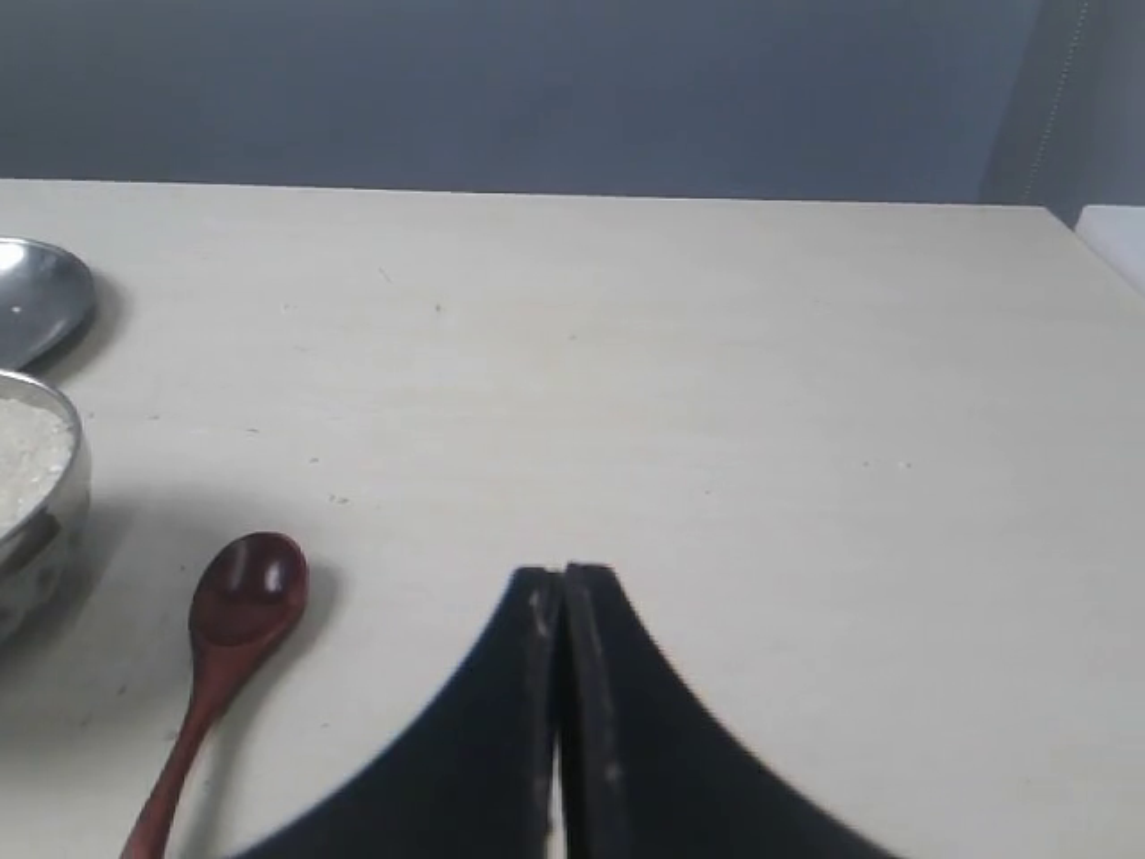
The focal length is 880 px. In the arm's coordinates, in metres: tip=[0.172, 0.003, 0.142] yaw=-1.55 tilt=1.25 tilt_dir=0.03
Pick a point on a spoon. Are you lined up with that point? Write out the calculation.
Spoon: at (226, 646)
Spot straight below the gripper: below the image
Offset right in the image ~ -0.116 m
Offset up in the image ~ 0.110 m
Image right, in the arm's axes = (cos(yaw), sin(yaw)) = (cos(-1.55), sin(-1.55)) = (0.021, -1.000)
Image up, in the arm's axes = (-sin(yaw), cos(yaw)) = (1.000, 0.021)
Move = offset right * image right + offset up * image up = -0.116 * (0.021, -1.000) + 0.110 * (1.000, 0.021) = (0.108, 0.118) m
Goal = tip + move = (0.172, 0.003) + (0.108, 0.118) = (0.280, 0.121) m
Length of the move = sqrt(0.108**2 + 0.118**2) = 0.160 m
Lined up (within 0.02 m)? 0.160 >= 0.02, so no
